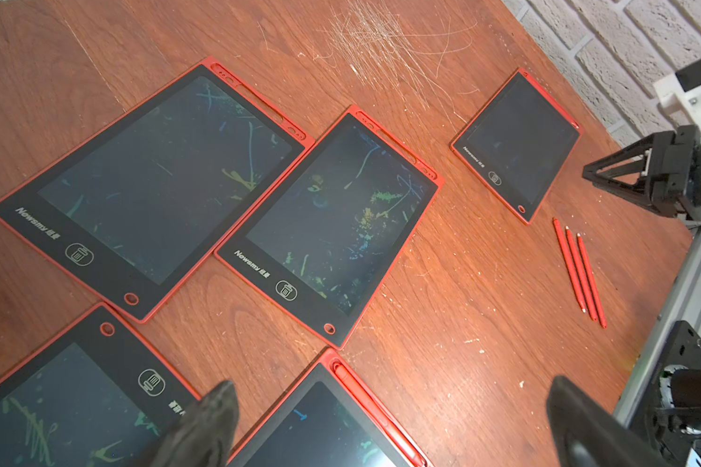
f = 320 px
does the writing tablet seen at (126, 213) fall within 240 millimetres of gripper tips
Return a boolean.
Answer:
false
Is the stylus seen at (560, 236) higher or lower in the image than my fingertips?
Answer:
In the image, the stylus seen at (560, 236) appears higher than the fingertips.
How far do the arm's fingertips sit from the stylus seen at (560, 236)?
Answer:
39.5 centimetres in a straight line.
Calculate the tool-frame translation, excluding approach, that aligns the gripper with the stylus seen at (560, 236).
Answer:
In the gripper frame, pointing the fingers straight at the stylus seen at (560, 236) calls for a shift of 22.0 centimetres to the right and 13.5 centimetres down.
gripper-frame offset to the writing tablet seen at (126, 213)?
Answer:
Go 23.4 centimetres to the left, 3.9 centimetres down and 18.0 centimetres forward.
